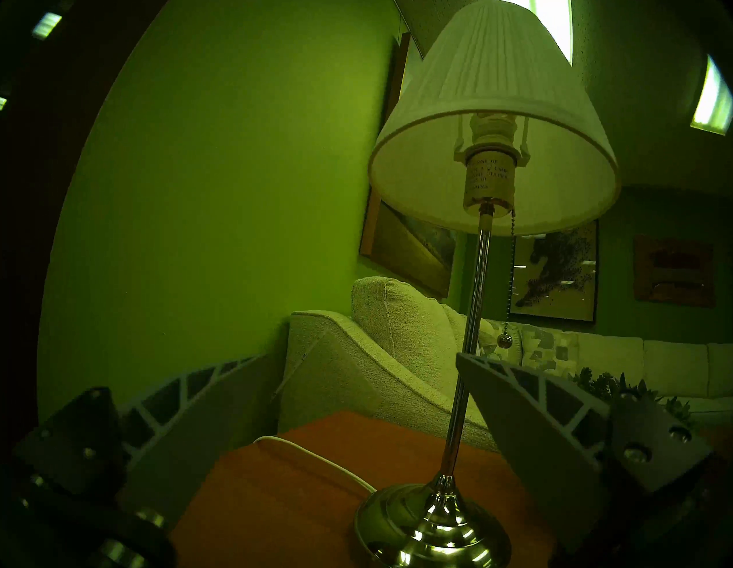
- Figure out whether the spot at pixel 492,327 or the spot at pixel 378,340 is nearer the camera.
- the spot at pixel 378,340
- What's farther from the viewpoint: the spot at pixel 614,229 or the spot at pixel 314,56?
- the spot at pixel 614,229
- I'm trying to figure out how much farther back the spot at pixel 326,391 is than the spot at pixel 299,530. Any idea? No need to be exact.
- around 0.45 m
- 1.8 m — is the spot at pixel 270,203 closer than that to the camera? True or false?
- true
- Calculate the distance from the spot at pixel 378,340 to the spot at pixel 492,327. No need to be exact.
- around 1.27 m
